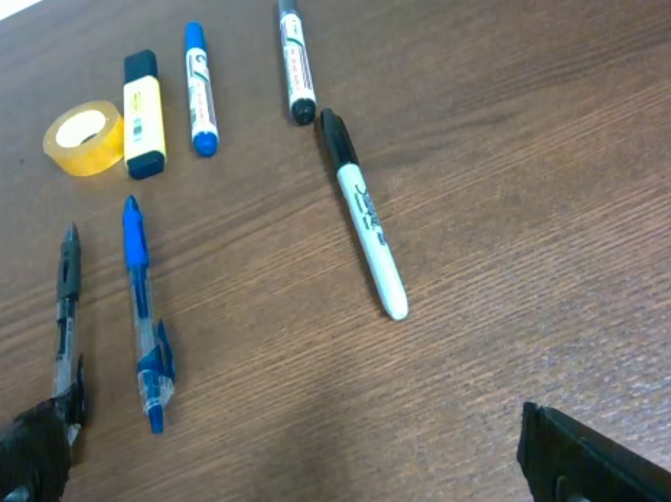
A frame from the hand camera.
left or right from the fingertips to the blue pen: left
the blue pen forward distance from tips along the gripper's axis (centimeters): 12
